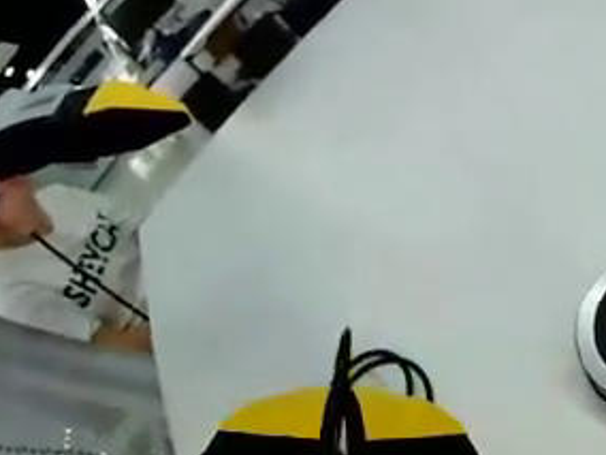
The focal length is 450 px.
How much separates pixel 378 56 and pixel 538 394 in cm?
29.6

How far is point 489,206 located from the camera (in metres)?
0.17

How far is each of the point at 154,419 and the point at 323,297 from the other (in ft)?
0.50

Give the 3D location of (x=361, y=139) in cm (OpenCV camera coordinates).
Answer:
(3.6, -5.4, 27.7)

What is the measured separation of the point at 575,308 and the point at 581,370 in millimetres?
21

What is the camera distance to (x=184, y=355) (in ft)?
0.88

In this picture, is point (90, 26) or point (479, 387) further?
point (90, 26)

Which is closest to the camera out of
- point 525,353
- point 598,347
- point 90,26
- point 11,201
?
point 598,347

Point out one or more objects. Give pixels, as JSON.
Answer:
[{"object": "loose rubber rings", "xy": [393, 370]}]

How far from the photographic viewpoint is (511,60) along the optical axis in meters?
0.21

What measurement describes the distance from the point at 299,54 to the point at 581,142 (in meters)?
0.42

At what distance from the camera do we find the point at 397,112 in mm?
265

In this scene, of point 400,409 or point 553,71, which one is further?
point 553,71

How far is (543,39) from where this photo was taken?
0.666 ft

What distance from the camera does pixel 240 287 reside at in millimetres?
271

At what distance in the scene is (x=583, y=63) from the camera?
0.561 feet

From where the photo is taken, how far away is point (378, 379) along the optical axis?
0.16 m

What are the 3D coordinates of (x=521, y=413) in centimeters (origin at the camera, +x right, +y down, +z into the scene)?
(6.1, 5.6, 11.3)
